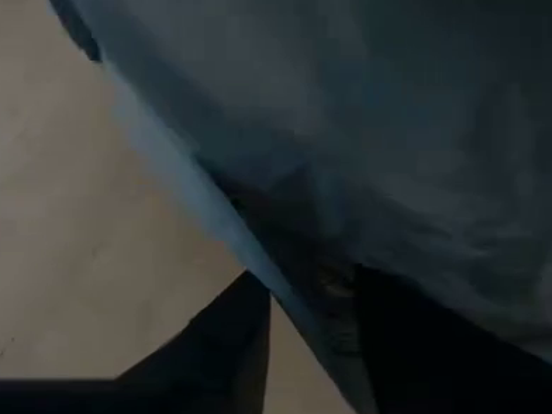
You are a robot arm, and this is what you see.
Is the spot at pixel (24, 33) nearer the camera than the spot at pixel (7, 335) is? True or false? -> false
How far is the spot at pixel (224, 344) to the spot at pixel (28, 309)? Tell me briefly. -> Just about 19.4 cm.
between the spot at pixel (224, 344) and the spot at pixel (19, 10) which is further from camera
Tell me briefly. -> Farther: the spot at pixel (19, 10)
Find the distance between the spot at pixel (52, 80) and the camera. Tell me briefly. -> 25.9 cm from the camera.
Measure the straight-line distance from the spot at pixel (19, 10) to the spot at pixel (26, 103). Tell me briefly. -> 6.5 cm
